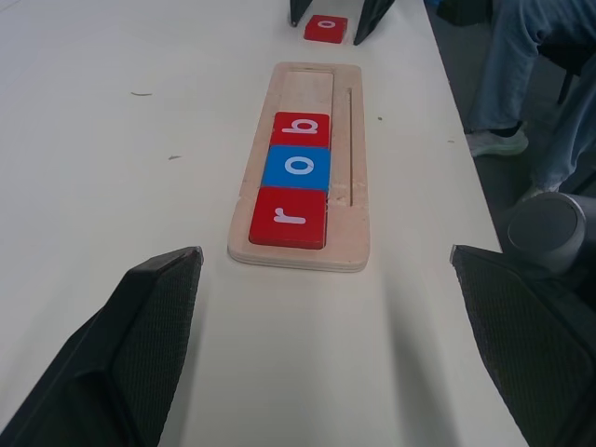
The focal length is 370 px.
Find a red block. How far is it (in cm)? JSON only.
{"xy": [291, 216], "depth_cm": 16.5}
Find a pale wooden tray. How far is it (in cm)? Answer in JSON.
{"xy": [301, 88], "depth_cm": 24.6}
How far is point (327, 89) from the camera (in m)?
0.246
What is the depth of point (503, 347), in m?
0.079
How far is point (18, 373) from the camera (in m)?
0.128
